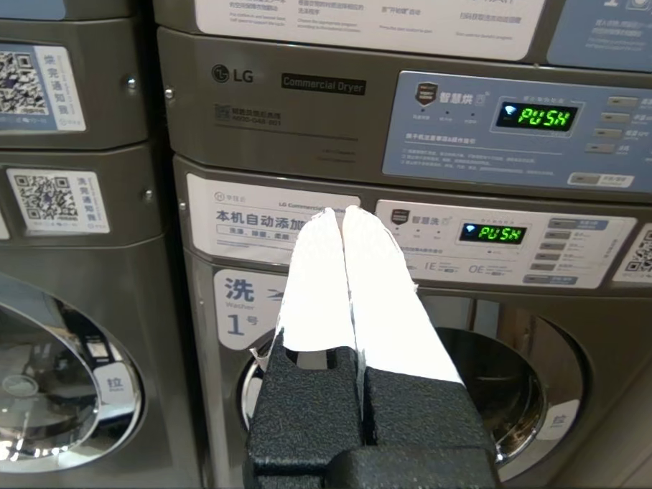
The point at x=493, y=417 and the point at x=511, y=55: distance?
A. 1.297 m
B. 0.591 m
C. 0.269 m
D. 0.123 m
=> B
Next: depth of the point at x=493, y=417 minus depth of the point at x=91, y=174.
A. 0.125 m
B. 0.264 m
=> B
So how far away from us is the point at x=45, y=457 in this picture?
A. 0.835 m
B. 3.432 m
C. 1.693 m
=> A
What depth does the camera see the point at x=643, y=449 at?
A. 0.333 m
B. 0.769 m
C. 0.506 m
D. 0.219 m
=> B
